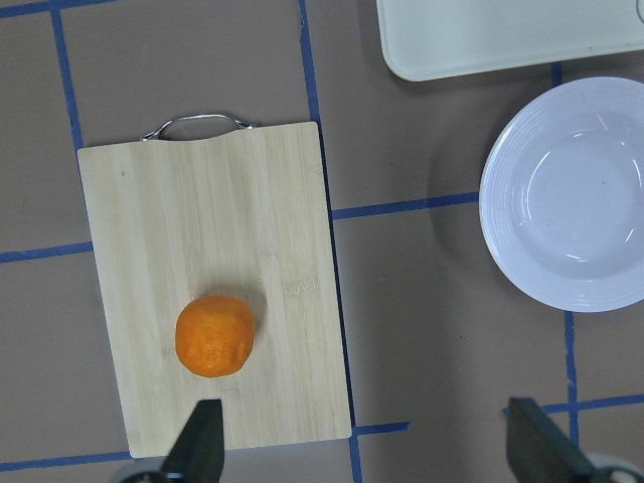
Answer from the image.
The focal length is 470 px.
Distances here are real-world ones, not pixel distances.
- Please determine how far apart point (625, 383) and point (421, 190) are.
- 0.317 metres
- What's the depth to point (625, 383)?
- 0.520 metres
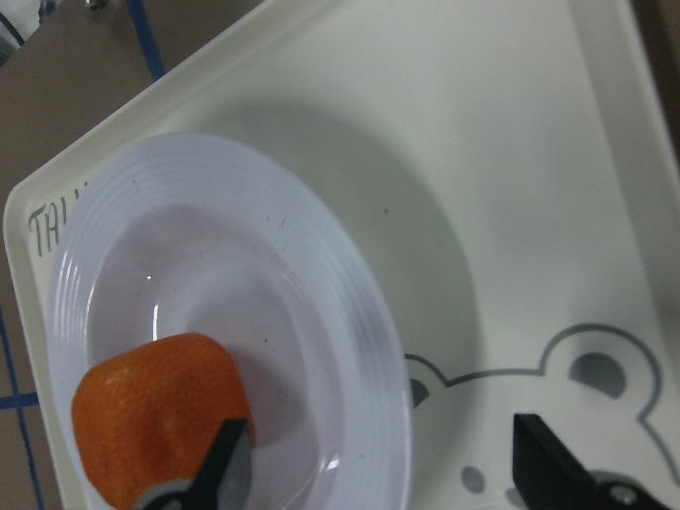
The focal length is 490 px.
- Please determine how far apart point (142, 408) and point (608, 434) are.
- 0.163 metres
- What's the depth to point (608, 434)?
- 0.161 metres
